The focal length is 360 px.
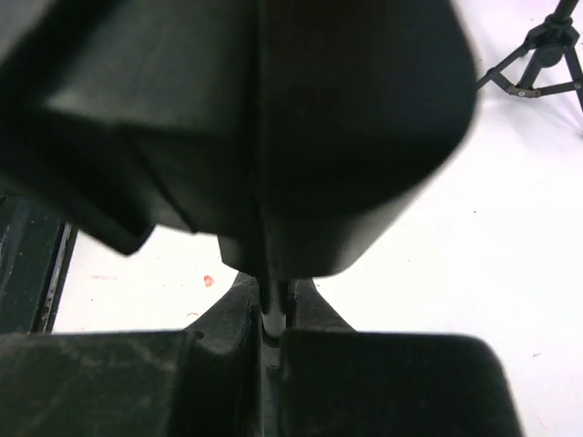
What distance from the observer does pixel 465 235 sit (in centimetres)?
34.3

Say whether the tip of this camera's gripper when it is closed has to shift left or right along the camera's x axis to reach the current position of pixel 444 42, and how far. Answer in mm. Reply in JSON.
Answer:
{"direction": "right", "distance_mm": 24}

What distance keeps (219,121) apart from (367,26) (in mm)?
21

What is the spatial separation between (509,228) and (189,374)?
37.4 centimetres

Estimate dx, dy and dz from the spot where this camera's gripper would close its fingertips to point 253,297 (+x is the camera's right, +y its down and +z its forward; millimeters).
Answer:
(-5, 2, -48)

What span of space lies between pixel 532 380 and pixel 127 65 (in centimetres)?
34.5

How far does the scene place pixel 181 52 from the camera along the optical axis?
0.136ft

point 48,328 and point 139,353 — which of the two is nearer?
point 139,353

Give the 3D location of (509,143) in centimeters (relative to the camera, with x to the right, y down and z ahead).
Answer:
(23.6, -8.5, 38.8)

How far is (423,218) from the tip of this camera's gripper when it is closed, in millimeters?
250

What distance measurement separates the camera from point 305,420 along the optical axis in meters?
0.029

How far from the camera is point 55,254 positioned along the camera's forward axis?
0.394 meters

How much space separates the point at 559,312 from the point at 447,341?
34.5 centimetres

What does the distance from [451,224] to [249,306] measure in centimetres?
30.6

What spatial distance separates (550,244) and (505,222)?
0.042 metres

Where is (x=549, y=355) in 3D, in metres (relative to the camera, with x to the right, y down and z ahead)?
(0.206, 0.109, 0.284)

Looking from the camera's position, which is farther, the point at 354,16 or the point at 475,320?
the point at 475,320

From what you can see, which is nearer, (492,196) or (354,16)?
(354,16)

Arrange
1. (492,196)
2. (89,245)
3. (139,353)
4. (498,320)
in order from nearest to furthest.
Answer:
(139,353) → (498,320) → (492,196) → (89,245)

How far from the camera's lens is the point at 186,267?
14.33 inches

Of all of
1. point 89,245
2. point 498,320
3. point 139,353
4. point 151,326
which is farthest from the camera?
point 89,245

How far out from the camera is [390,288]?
1.075 feet

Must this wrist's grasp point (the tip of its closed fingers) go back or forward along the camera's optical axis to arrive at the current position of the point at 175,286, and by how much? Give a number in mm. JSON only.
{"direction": "forward", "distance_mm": 206}

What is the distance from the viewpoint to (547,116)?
40.0 centimetres

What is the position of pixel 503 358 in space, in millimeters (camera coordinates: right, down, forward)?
(170, 112, 287)

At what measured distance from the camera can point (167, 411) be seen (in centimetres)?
3.0

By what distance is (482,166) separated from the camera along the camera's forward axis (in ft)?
1.241
